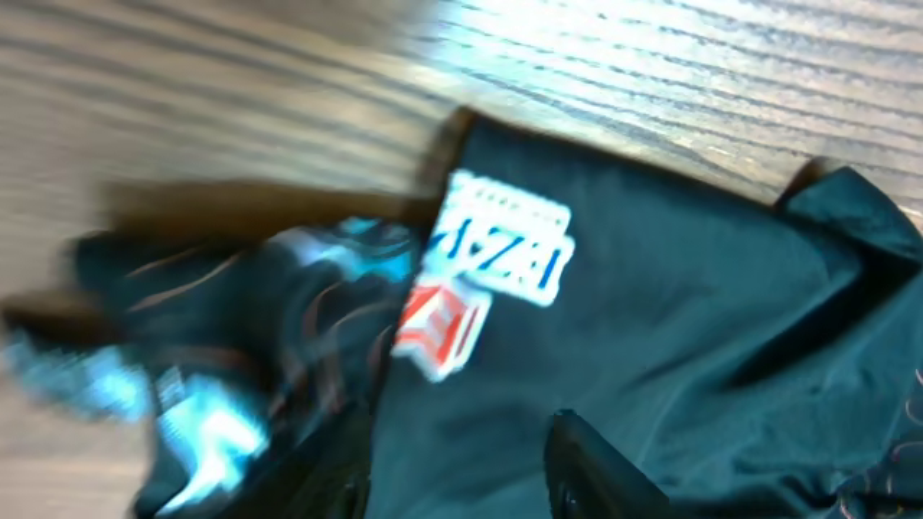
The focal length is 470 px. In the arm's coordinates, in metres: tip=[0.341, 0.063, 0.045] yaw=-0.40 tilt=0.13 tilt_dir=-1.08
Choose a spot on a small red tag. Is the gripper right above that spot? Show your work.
Small red tag: at (440, 325)
Where the gripper would land: (445, 306)
Gap right in the picture ~ -0.002 m
Gap up in the picture ~ -0.006 m
Picture right, in the arm's axes = (cos(yaw), sin(yaw)) = (cos(-0.40), sin(-0.40)) = (0.921, -0.389)
Picture up, in the arm's axes = (-sin(yaw), cos(yaw)) = (0.389, 0.921)
Move = gap right * picture right + gap up * picture up = -0.002 * (0.921, -0.389) + (-0.006) * (0.389, 0.921) = (-0.004, -0.005) m
New position = tip + move = (0.341, 0.063) + (-0.004, -0.005) = (0.337, 0.058) m
Length of the move = sqrt((-0.004)**2 + (-0.005)**2) = 0.006 m
Lined up (within 0.02 m)? 0.006 < 0.02, so yes
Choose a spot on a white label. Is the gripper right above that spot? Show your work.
White label: at (505, 238)
Where the gripper would land: (445, 306)
Gap right in the picture ~ 0.016 m
Gap up in the picture ~ 0.019 m
Picture right, in the arm's axes = (cos(yaw), sin(yaw)) = (cos(-0.40), sin(-0.40)) = (0.921, -0.389)
Picture up, in the arm's axes = (-sin(yaw), cos(yaw)) = (0.389, 0.921)
Move = gap right * picture right + gap up * picture up = 0.016 * (0.921, -0.389) + 0.019 * (0.389, 0.921) = (0.022, 0.011) m
New position = tip + move = (0.341, 0.063) + (0.022, 0.011) = (0.363, 0.074) m
Length of the move = sqrt(0.022**2 + 0.011**2) = 0.025 m
Lined up (within 0.02 m)? 0.025 >= 0.02, so no
